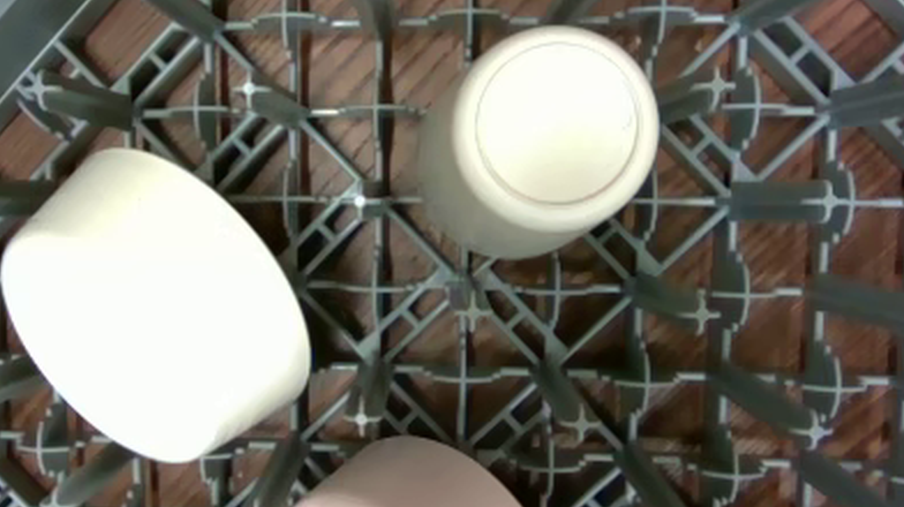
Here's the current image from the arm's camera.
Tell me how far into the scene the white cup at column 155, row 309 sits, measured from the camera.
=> Maybe 23.2 centimetres.
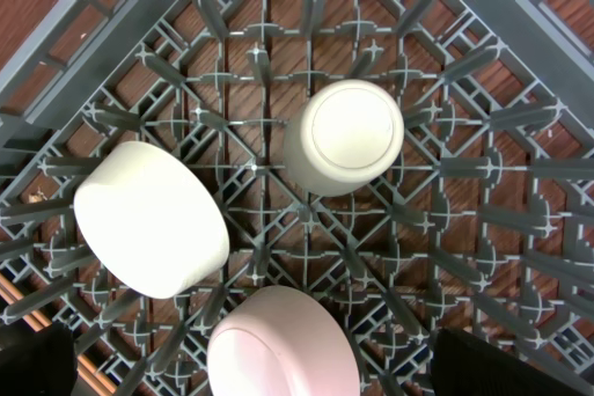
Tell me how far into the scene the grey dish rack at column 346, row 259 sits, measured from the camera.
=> Maybe 31.6 centimetres.
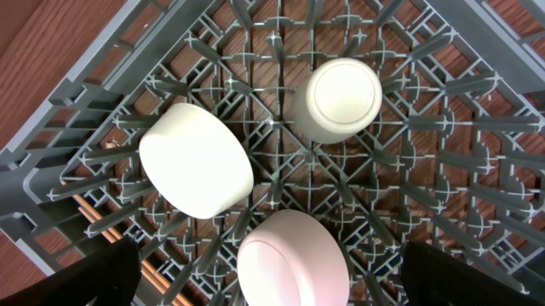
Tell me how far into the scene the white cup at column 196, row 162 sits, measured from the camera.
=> Maybe 23.3 centimetres.
